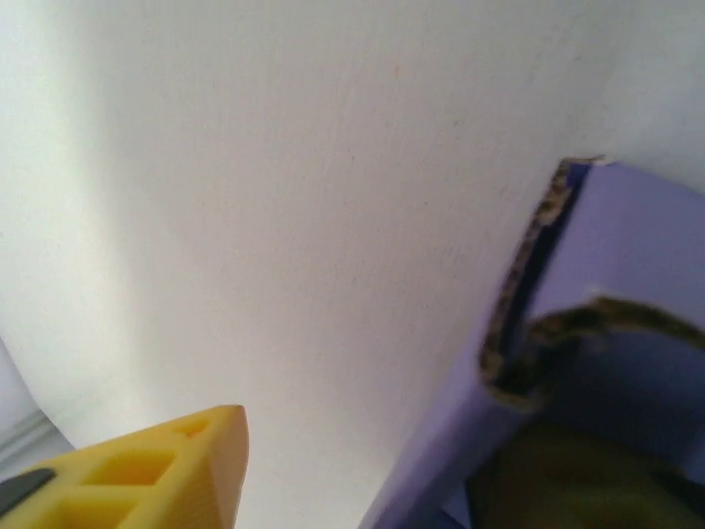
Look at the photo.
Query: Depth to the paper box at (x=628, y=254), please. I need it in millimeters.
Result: It's roughly 52 millimeters from the lens.
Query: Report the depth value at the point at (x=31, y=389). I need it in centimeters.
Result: I'd estimate 54 centimeters.
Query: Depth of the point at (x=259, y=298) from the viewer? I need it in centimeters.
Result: It's about 12 centimeters away.
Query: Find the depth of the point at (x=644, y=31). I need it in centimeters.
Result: It's roughly 5 centimeters from the lens.
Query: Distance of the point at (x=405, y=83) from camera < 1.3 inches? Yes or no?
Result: no
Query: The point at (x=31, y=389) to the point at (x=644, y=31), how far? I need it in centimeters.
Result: About 69 centimeters apart.
